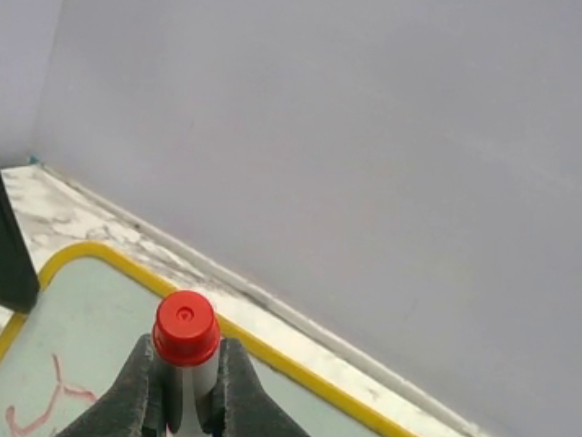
Please tell me whether the spot at pixel x=418, y=7 or the spot at pixel x=70, y=88 is farther from the camera.
The spot at pixel x=70, y=88.
I want to know how far the spot at pixel x=0, y=31 is from the camera. In metres, please.
0.695 m.
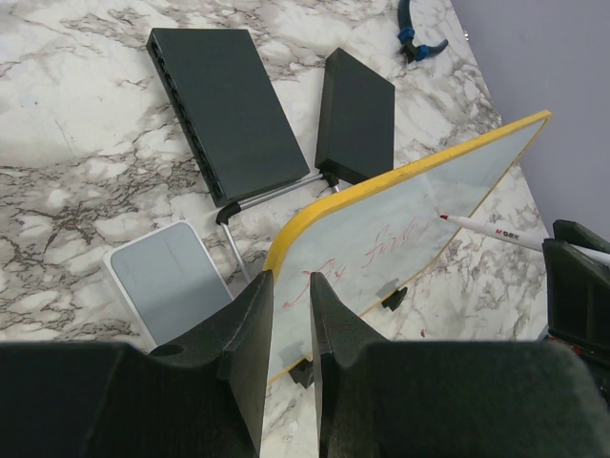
Please tell me whether the spot at pixel x=404, y=277 or the spot at pixel x=513, y=181 is farther from the camera.
The spot at pixel x=513, y=181.
I want to know how far the spot at pixel x=133, y=303 is from the camera. In metres, please.
0.258 m.
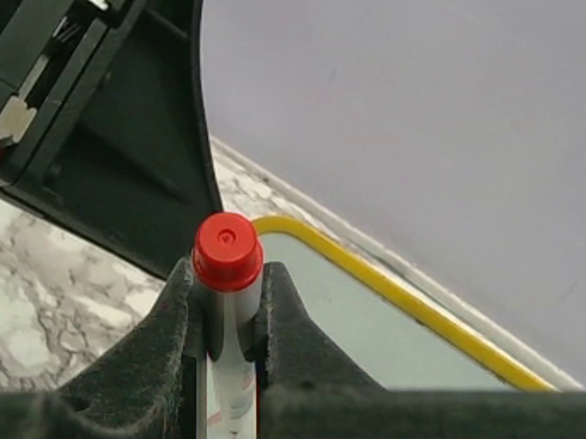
Please tell me whether the spot at pixel x=277, y=159 or the spot at pixel x=94, y=349 is farther from the camera.
The spot at pixel x=277, y=159.
I want to know how far the spot at pixel x=390, y=82 is from the camera. In metres, please.
0.663 m.
